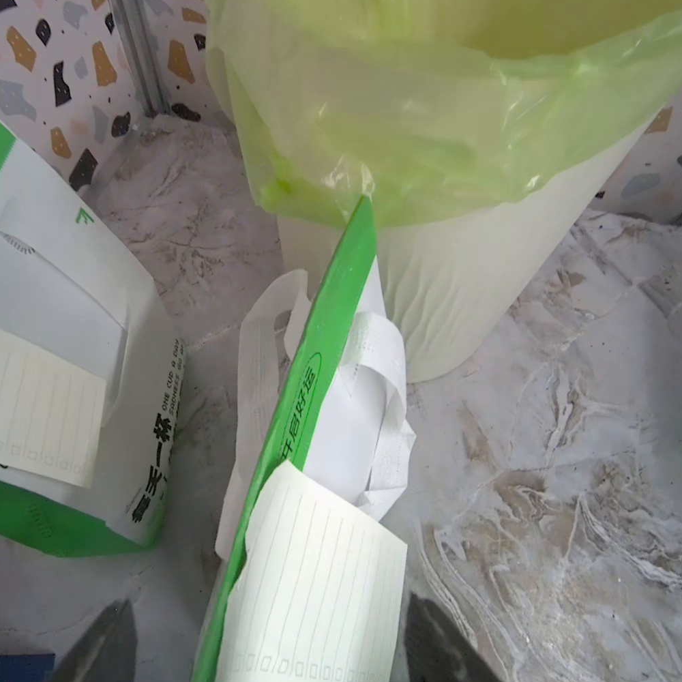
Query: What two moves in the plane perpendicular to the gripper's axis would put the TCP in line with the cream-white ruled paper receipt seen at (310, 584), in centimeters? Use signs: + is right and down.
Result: (+1.4, +5.8)
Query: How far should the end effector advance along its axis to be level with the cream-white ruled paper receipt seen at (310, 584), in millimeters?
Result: 56
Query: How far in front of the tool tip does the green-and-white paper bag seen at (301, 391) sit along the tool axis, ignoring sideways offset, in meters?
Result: 0.085
